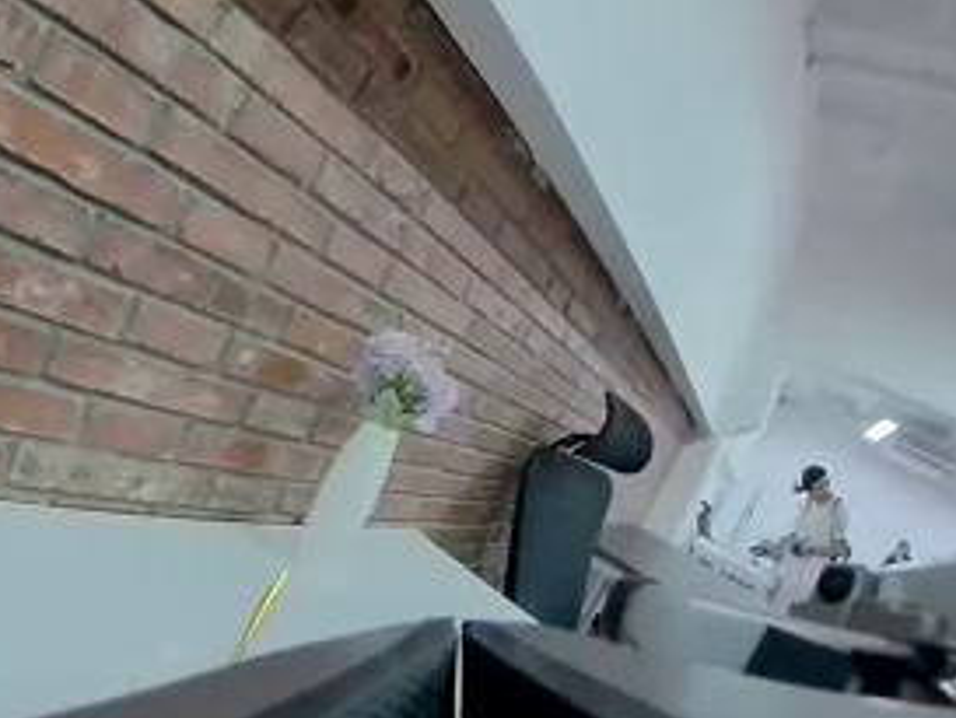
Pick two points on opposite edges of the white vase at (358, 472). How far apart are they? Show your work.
Actual size ≈ 16.2 cm
Edge pixels: (327, 535), (380, 428)
Size in pixels = sqrt((380 - 327)^2 + (535 - 428)^2) = 119 px
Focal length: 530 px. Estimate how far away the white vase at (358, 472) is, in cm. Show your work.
Distance from the camera = focal length * actual size / size in pixels = 530 * 16.2 / 119 = 72.2 cm
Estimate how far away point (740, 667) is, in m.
0.138
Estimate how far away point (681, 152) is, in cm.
104.5
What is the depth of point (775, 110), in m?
1.617
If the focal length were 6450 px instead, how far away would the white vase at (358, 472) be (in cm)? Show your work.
Distance from the camera = focal length * actual size / size in pixels = 6450 * 16.2 / 119 = 878.1 cm
